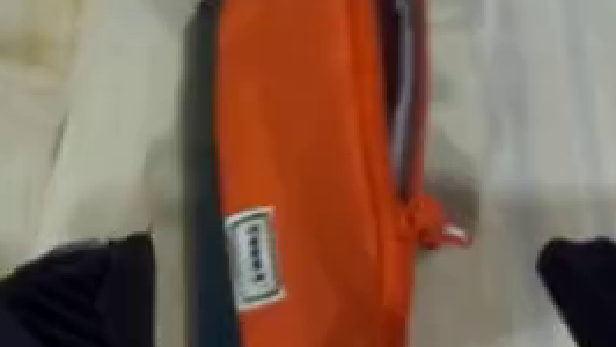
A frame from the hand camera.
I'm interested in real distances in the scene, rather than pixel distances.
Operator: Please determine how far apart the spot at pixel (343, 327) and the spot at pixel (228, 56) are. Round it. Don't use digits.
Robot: five inches
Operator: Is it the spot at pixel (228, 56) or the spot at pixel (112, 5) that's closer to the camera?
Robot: the spot at pixel (228, 56)
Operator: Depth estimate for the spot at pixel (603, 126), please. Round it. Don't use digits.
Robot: twenty inches
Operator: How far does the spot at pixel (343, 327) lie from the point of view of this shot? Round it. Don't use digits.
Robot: eleven inches
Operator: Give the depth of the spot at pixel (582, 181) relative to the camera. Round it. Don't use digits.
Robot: nineteen inches
